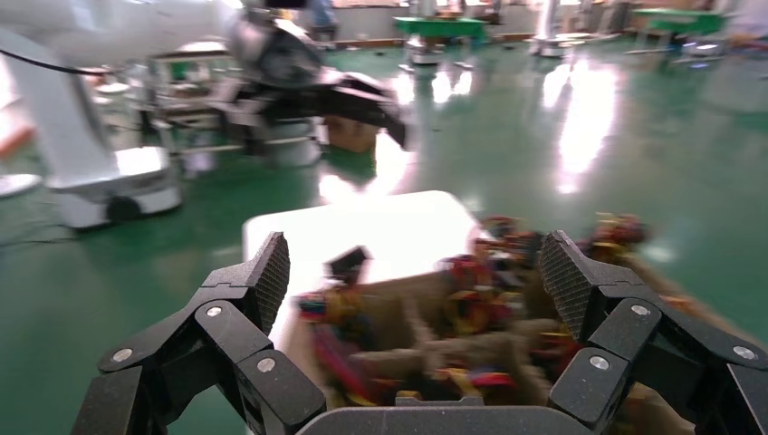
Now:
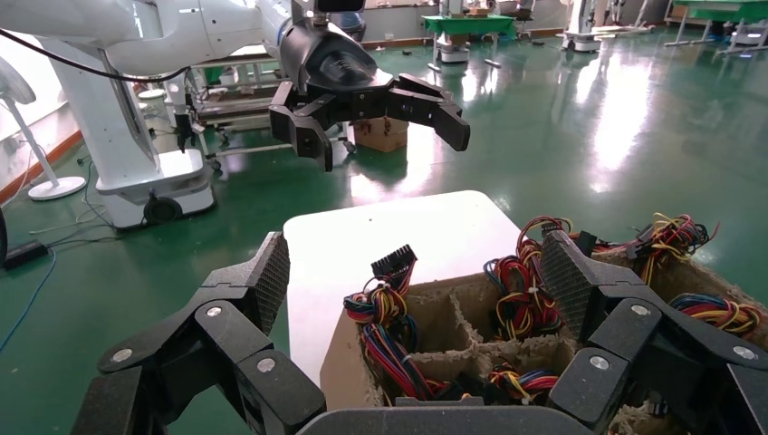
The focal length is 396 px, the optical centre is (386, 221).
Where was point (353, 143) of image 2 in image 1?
[326, 143]
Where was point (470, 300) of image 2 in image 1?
[422, 298]
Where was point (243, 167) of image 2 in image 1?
[210, 165]
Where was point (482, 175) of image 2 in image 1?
[452, 176]
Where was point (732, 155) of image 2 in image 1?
[686, 159]
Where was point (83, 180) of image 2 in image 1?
[36, 178]
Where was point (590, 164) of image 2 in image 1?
[556, 166]
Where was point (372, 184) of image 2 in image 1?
[344, 184]
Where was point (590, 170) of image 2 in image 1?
[555, 172]
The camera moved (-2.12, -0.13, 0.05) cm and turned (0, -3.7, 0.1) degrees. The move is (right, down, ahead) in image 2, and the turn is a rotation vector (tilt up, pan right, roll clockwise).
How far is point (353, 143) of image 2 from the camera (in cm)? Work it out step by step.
Match in image 1: (326, 143)
Lens distortion: small
Corrected for the turn = (326, 143) rotated by (0, 3.7, -0.1) degrees = (352, 144)
Parallax in x = 352 − 353 = -1 px, too small to triangulate
Estimated depth ≈ 321.9 cm
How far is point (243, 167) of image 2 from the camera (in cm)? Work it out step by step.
Match in image 1: (210, 165)
Lens distortion: small
Corrected for the turn = (210, 165) rotated by (0, 3.7, -0.1) degrees = (240, 167)
Parallax in x = 240 − 243 = -3 px, too small to triangulate
Estimated depth ≈ 295.0 cm
